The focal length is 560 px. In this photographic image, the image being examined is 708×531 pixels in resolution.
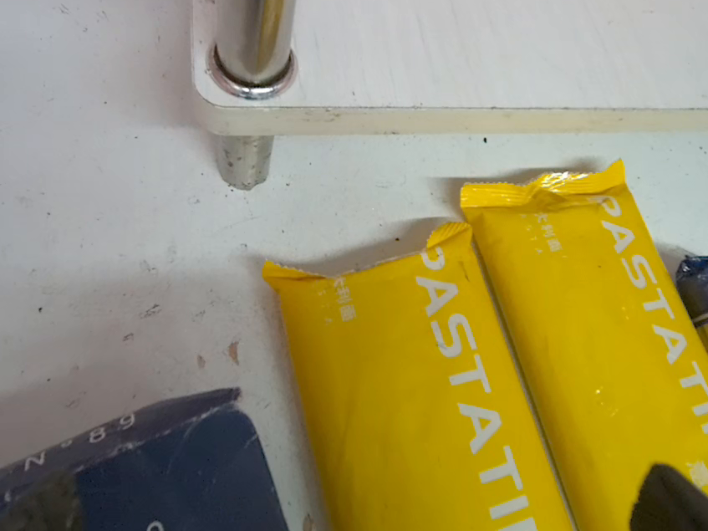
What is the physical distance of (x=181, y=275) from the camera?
0.230m

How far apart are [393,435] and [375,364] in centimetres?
2.3

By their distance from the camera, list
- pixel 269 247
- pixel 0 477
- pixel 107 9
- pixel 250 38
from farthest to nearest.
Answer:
pixel 107 9, pixel 269 247, pixel 250 38, pixel 0 477

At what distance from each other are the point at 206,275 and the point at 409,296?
8.2 cm

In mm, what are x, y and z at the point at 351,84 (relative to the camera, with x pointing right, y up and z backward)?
(-1, 63, -201)

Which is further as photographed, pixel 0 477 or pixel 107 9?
pixel 107 9

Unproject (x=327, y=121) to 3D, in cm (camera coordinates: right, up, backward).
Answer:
(-1.0, 5.0, -20.1)

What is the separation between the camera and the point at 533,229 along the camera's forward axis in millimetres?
246

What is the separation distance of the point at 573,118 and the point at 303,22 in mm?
115

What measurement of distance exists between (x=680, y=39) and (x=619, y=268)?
0.105m

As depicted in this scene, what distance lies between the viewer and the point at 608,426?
221 mm

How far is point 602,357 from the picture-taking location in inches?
9.02

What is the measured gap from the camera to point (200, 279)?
23.0cm

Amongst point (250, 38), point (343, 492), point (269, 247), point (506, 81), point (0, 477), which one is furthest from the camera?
point (269, 247)

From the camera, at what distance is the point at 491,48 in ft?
0.730

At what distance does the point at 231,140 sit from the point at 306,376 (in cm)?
8.9

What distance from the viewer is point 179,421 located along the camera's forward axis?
14.8 cm

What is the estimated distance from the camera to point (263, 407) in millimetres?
219

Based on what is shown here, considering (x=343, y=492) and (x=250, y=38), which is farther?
(x=343, y=492)

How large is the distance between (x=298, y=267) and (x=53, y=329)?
0.311 ft

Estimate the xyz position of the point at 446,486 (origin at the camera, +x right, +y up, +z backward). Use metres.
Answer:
(0.030, -0.066, -0.196)

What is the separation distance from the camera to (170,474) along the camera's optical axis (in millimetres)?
144

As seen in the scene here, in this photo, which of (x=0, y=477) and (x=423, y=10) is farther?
(x=423, y=10)
